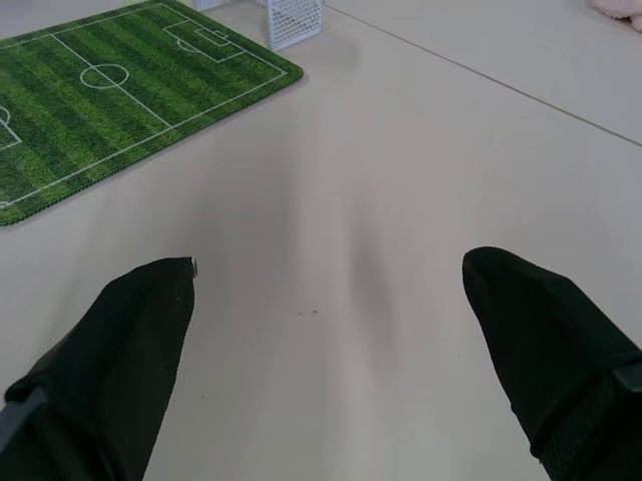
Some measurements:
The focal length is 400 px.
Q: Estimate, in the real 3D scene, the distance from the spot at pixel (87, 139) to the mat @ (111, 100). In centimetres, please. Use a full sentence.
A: The mat @ (111, 100) lies at a distance from the spot at pixel (87, 139) of about 4.3 cm.
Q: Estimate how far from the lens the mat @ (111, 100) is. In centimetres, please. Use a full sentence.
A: In camera coordinates, the mat @ (111, 100) has a depth of 27.3 cm.
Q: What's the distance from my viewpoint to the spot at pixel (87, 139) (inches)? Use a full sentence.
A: The camera is separated from the spot at pixel (87, 139) by 9.7 in.
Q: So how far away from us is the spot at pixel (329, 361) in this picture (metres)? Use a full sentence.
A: Seen from the camera, the spot at pixel (329, 361) lies at a depth of 0.164 m.
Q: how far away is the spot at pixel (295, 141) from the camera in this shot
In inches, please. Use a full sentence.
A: Seen from the camera, the spot at pixel (295, 141) lies at a depth of 10.2 in.
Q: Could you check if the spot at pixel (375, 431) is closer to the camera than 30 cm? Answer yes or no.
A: Yes.
